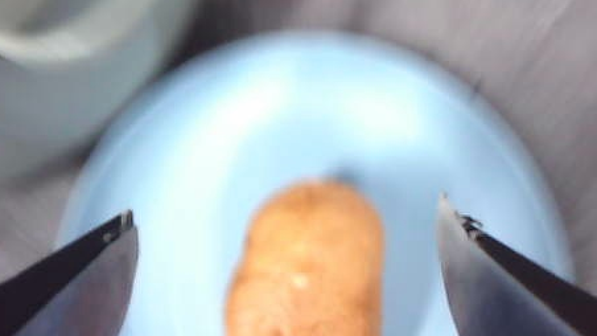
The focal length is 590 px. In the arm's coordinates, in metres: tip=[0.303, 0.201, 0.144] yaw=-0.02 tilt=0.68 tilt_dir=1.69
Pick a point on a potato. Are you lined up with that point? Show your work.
Potato: at (304, 299)
Going straight down, the gripper lands at: (312, 251)
Gap right in the image: about -0.004 m
Gap up in the image: about -0.016 m
Image right, in the arm's axes = (cos(yaw), sin(yaw)) = (cos(-0.02), sin(-0.02)) = (1.000, -0.020)
Image up, in the arm's axes = (-sin(yaw), cos(yaw)) = (0.020, 1.000)
Move = gap right * image right + gap up * image up = -0.004 * (1.000, -0.020) + (-0.016) * (0.020, 1.000) = (-0.004, -0.016) m
New position = tip + move = (0.303, 0.201) + (-0.004, -0.016) = (0.299, 0.185) m
Distance to move = sqrt((-0.004)^2 + (-0.016)^2) = 0.016 m
Lined up (within 0.02 m)? 0.016 < 0.02, so yes
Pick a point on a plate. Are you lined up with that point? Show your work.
Plate: at (267, 113)
Going straight down, the gripper lands at: (312, 251)
Gap right in the image: about -0.024 m
Gap up in the image: about 0.065 m
Image right, in the arm's axes = (cos(yaw), sin(yaw)) = (cos(-0.02), sin(-0.02)) = (1.000, -0.020)
Image up, in the arm's axes = (-sin(yaw), cos(yaw)) = (0.020, 1.000)
Move = gap right * image right + gap up * image up = -0.024 * (1.000, -0.020) + 0.065 * (0.020, 1.000) = (-0.023, 0.065) m
New position = tip + move = (0.303, 0.201) + (-0.023, 0.065) = (0.280, 0.266) m
Distance to move = sqrt((-0.023)^2 + 0.065^2) = 0.069 m
Lined up (within 0.02 m)? 0.069 >= 0.02, so no
